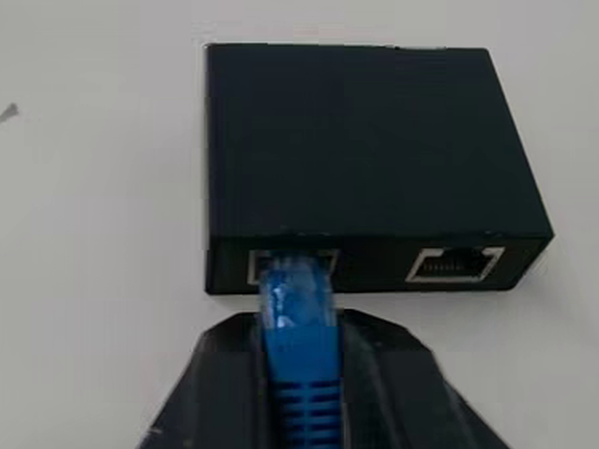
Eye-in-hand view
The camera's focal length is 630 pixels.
Grasp planning: width of the small black box? (in meters)
about 0.06 metres

Along the viewing direction, how far away is the small black box? (in meters)
about 0.11 metres

